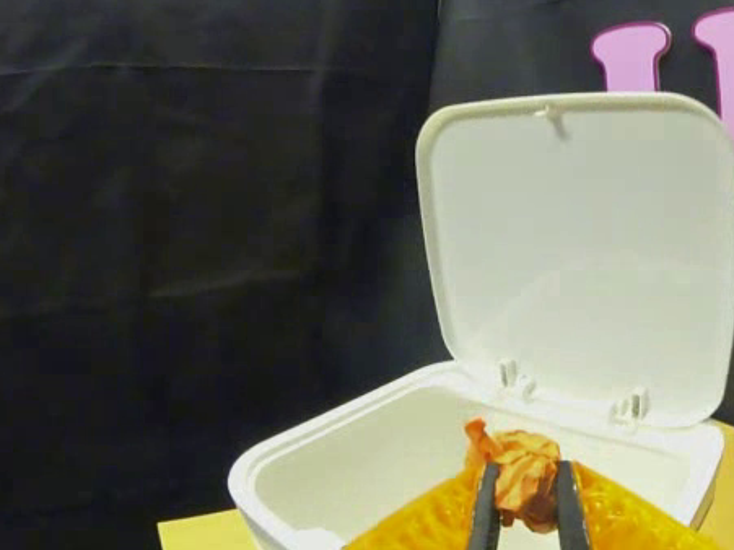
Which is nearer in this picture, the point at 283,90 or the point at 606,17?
the point at 606,17

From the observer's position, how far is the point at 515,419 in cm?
30.4

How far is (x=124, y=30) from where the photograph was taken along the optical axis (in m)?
0.968

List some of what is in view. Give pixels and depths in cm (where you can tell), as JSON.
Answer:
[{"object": "garbage bin", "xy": [404, 492]}, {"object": "crumpled paper", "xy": [518, 472], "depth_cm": 14.6}]

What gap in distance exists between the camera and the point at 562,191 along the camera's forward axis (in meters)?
0.269

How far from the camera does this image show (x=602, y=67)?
74.8 cm

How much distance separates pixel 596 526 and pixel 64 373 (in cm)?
114.4

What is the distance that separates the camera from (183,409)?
1.211m

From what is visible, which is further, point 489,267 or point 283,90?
point 283,90

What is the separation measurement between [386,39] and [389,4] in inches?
4.42

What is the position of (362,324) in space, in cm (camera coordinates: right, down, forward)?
(-1.3, 12.4, 121.1)

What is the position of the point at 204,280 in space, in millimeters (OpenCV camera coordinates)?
(-377, 12, 1188)

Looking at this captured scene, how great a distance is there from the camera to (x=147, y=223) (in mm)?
1116

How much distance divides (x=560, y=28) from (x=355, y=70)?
0.507 meters

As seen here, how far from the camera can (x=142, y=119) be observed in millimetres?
1058

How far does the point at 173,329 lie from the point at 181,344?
1.72 inches

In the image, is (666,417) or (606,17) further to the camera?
(606,17)

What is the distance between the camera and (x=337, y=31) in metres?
1.125
